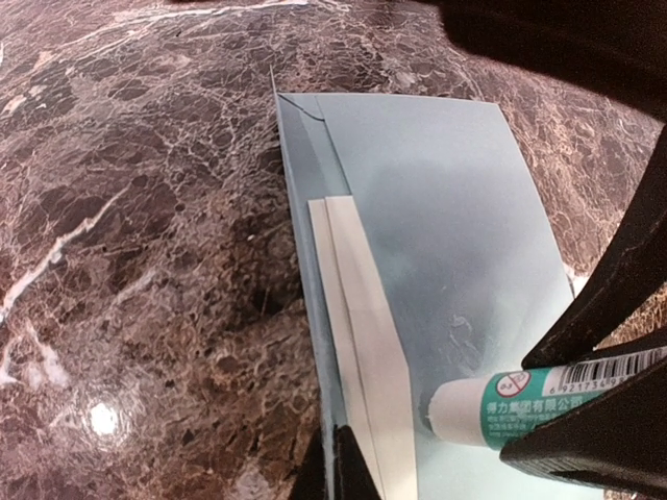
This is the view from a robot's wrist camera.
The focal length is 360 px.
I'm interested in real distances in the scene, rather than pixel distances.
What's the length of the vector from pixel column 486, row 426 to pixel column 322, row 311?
Roughly 2.4 inches

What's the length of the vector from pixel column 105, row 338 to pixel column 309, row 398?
Roughly 2.7 inches

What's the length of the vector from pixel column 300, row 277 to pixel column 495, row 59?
Roughly 7.4 inches

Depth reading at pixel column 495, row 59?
Roughly 7.4 inches

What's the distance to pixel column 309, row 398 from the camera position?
Roughly 4.0 inches

